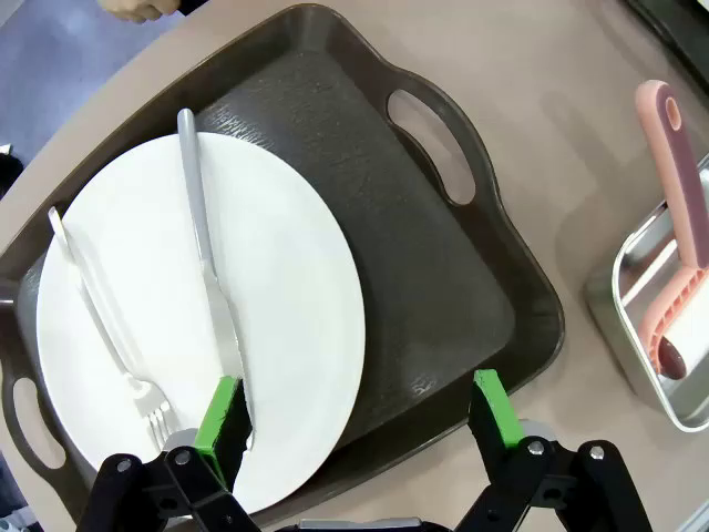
**how far apart the point at [533, 470] and the point at [175, 377]
Use m.**
0.221

**how far apart the point at [352, 449] and the point at [309, 120]
Use m.**
0.208

**how far apart the point at [431, 331] and the point at [439, 146]
Use m.**
0.115

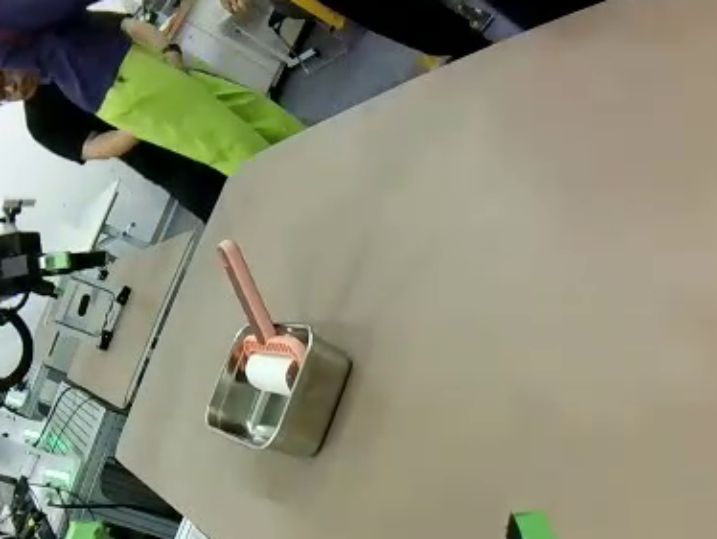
**how far apart the point at [507, 388] and the point at [208, 336]
Use m.**
0.628

**how far apart the point at [198, 273] and the point at [522, 351]
Use m.**
0.808

**how far apart the point at [271, 233] and the point at [234, 206]
Use m.**
0.219

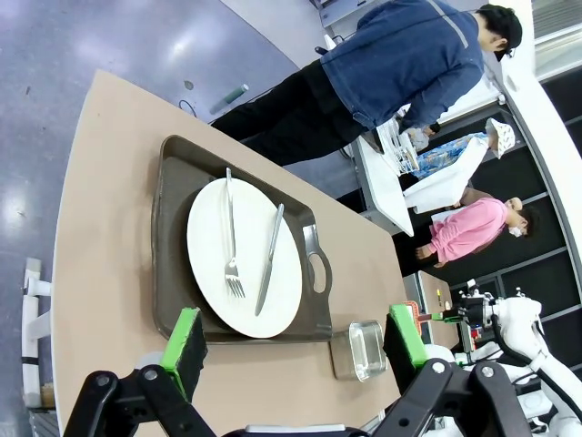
**how far apart the point at [564, 320] and the point at [80, 178]
Use m.**
4.643

**how far apart the point at [544, 75] and the point at [534, 43]
Use m.**
0.590

**how far apart the point at [230, 23] and the point at [194, 27]
Use m.**
0.687

